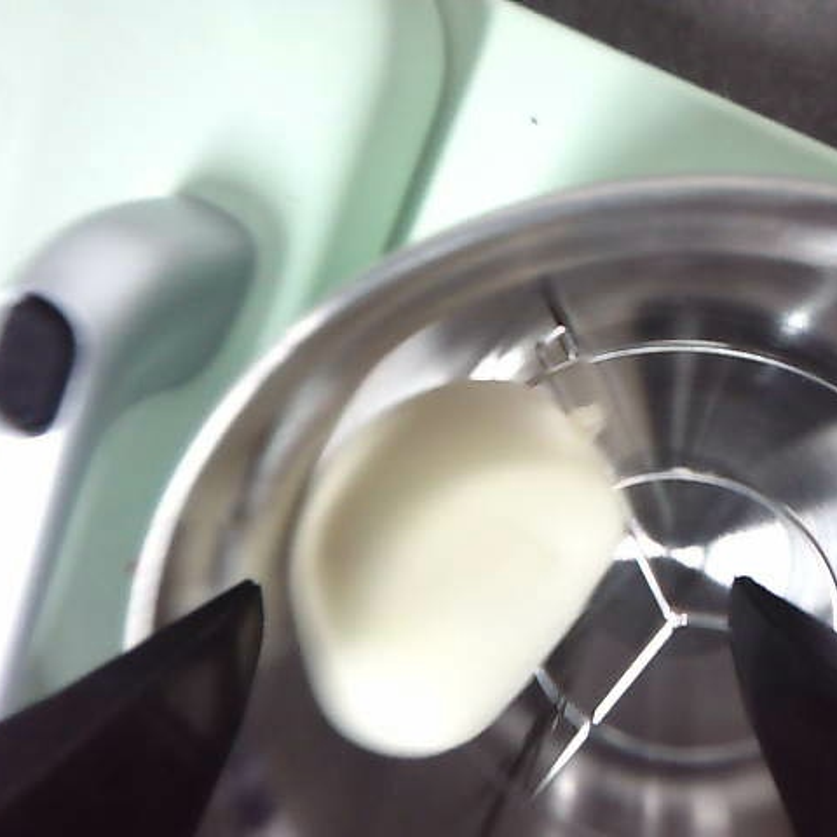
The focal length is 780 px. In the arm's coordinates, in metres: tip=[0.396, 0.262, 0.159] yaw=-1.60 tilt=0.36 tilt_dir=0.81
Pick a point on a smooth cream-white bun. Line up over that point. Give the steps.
Smooth cream-white bun: pixel (447, 560)
Where the gripper would land: (507, 596)
Offset right in the image ≈ -0.008 m
Offset up in the image ≈ 0.007 m
Image right, in the arm's axes = (cos(yaw), sin(yaw)) = (cos(-1.60), sin(-1.60)) = (-0.029, -1.000)
Image up, in the arm's axes = (-sin(yaw), cos(yaw)) = (1.000, -0.029)
Move = offset right × image right + offset up × image up = -0.008 × (-0.029, -1.000) + 0.007 × (1.000, -0.029) = (0.007, 0.008) m
New position = tip + move = (0.396, 0.262) + (0.007, 0.008) = (0.403, 0.270) m
Distance to move = √(0.007² + 0.008²) = 0.011 m
Lined up to begin with (within 0.02 m)? 0.011 < 0.02, so yes
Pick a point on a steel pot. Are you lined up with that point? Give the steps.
Steel pot: pixel (796, 218)
Where the gripper would land: (507, 596)
Offset right in the image ≈ 0.041 m
Offset up in the image ≈ 0.060 m
Image right, in the arm's axes = (cos(yaw), sin(yaw)) = (cos(-1.60), sin(-1.60)) = (-0.029, -1.000)
Image up, in the arm's axes = (-sin(yaw), cos(yaw)) = (1.000, -0.029)
Move = offset right × image right + offset up × image up = 0.041 × (-0.029, -1.000) + 0.060 × (1.000, -0.029) = (0.059, -0.043) m
New position = tip + move = (0.396, 0.262) + (0.059, -0.043) = (0.455, 0.219) m
Distance to move = √(0.059² + (-0.043)²) = 0.073 m
Lined up (within 0.02 m)? 0.073 ≥ 0.02, so no
